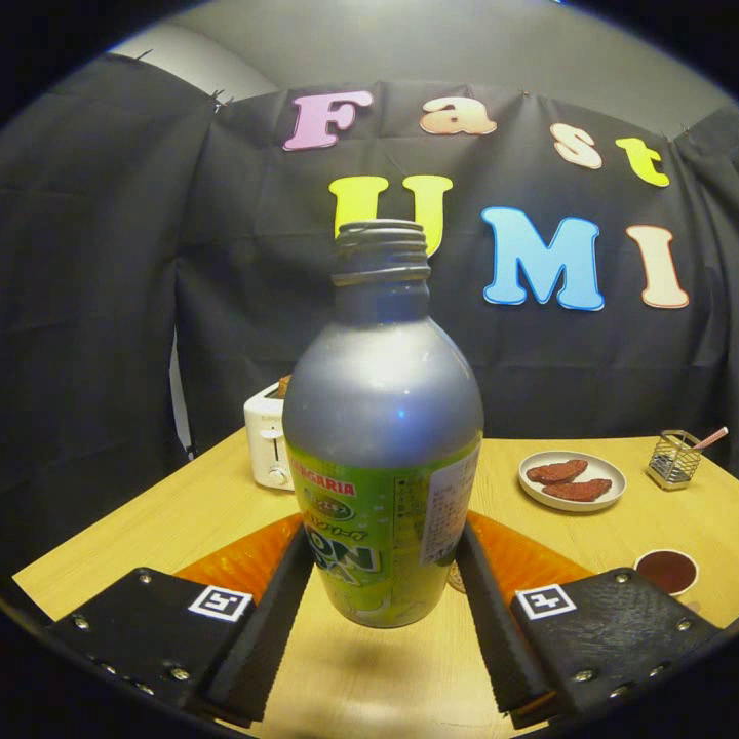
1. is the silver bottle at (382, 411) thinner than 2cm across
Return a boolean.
False
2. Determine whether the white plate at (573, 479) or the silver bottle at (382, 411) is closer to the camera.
The silver bottle
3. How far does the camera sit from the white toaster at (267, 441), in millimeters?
445mm
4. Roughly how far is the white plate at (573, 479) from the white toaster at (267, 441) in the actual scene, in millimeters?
488mm
